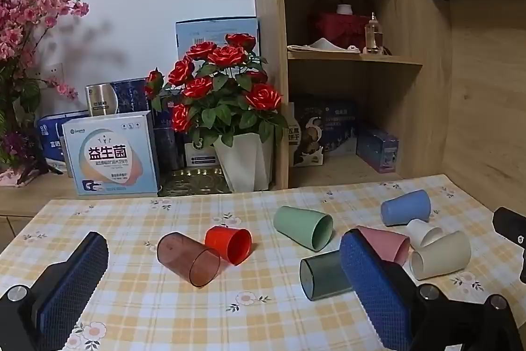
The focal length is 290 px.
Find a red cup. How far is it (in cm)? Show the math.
Pixel: (229, 245)
Edges: (219, 255), (238, 228)
Span in pixels = sqrt((238 - 219)^2 + (255 - 228)^2) = 33 px
True span ≈ 5.8 cm
Depth = focal length * true span / span in pixels = 290 * 5.8 / 33 = 51.0 cm
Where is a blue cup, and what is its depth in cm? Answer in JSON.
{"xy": [406, 207], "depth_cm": 51.5}
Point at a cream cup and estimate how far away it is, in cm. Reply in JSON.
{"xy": [441, 255], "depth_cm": 35.3}
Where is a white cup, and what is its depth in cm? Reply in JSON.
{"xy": [424, 231], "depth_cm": 42.1}
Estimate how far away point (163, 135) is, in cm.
93.3
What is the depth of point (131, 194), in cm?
84.3
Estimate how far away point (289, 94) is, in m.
1.014
